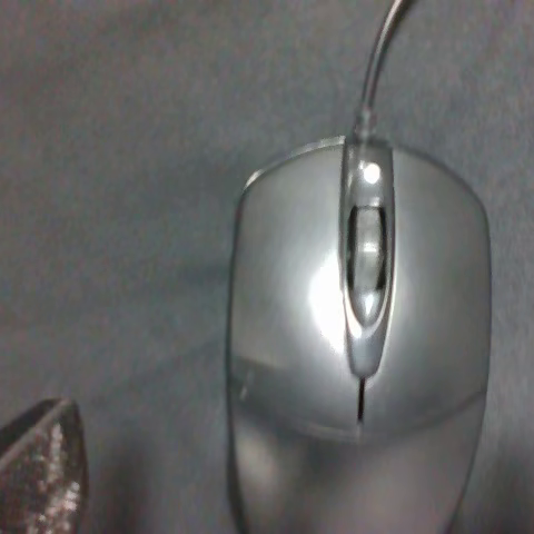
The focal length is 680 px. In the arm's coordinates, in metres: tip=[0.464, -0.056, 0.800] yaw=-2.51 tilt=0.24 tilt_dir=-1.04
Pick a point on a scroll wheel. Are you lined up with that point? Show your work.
Scroll wheel: pixel (366, 269)
Going straight down, the gripper lands at: (328, 398)
Gap right in the image ≈ 0.007 m
Gap up in the image ≈ 0.025 m
Image right, in the arm's axes = (cos(yaw), sin(yaw)) = (cos(-2.51), sin(-2.51)) = (-0.807, -0.590)
Image up, in the arm's axes = (-sin(yaw), cos(yaw)) = (0.590, -0.807)
Move = gap right × image right + gap up × image up = 0.007 × (-0.807, -0.590) + 0.025 × (0.590, -0.807) = (0.009, -0.024) m
Target = tip + move = (0.464, -0.056) + (0.009, -0.024) = (0.473, -0.080) m
Distance to move = √(0.009² + (-0.024)²) = 0.026 m
Lined up (within 0.02 m)? 0.026 ≥ 0.02, so no
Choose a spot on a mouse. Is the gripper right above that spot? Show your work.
Mouse: pixel (358, 323)
Going straight down, the gripper lands at: (328, 398)
Gap right in the image ≈ 0.006 m
Gap up in the image ≈ 0.015 m
Image right, in the arm's axes = (cos(yaw), sin(yaw)) = (cos(-2.51), sin(-2.51)) = (-0.807, -0.590)
Image up, in the arm's axes = (-sin(yaw), cos(yaw)) = (0.590, -0.807)
Move = gap right × image right + gap up × image up = 0.006 × (-0.807, -0.590) + 0.015 × (0.590, -0.807) = (0.004, -0.016) m
Target = tip + move = (0.464, -0.056) + (0.004, -0.016) = (0.468, -0.072) m
Distance to move = √(0.004² + (-0.016)²) = 0.016 m
Lined up (within 0.02 m)? 0.016 < 0.02, so yes
